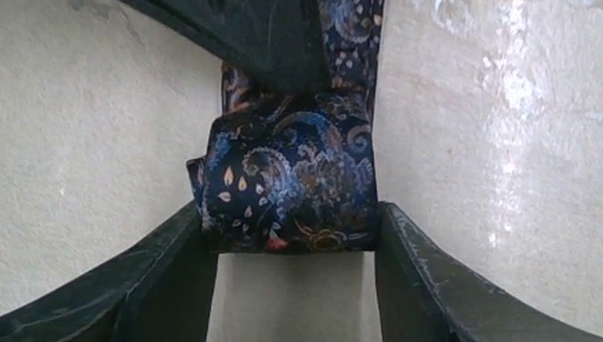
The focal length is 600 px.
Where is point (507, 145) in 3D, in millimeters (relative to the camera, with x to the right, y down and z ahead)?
(61, -8, 173)

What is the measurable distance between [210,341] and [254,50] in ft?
0.269

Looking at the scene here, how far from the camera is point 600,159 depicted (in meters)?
0.173

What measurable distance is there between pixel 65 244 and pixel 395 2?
0.389 feet

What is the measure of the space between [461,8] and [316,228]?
0.286 feet

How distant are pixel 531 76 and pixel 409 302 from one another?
10.8cm

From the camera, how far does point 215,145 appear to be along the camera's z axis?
136mm

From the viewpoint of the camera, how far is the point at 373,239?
0.137 meters

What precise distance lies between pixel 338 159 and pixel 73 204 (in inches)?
3.27

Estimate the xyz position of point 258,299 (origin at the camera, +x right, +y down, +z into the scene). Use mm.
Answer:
(-12, 36, 171)

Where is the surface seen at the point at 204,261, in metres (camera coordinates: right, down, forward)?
(-0.021, 0.019, 0.132)

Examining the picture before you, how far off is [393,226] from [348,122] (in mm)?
30

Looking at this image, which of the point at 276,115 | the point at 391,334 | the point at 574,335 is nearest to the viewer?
the point at 574,335

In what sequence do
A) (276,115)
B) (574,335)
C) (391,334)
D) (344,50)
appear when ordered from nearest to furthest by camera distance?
1. (574,335)
2. (391,334)
3. (276,115)
4. (344,50)

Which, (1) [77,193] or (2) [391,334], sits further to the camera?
(1) [77,193]

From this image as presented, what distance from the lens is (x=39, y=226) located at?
0.172 m

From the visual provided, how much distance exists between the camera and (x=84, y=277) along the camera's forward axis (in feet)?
0.322

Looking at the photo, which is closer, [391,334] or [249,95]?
[391,334]

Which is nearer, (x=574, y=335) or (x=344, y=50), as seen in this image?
(x=574, y=335)

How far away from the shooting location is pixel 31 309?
0.086m

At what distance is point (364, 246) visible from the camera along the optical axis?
138mm

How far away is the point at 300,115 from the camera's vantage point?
0.139 meters

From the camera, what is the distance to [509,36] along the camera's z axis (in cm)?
17.5
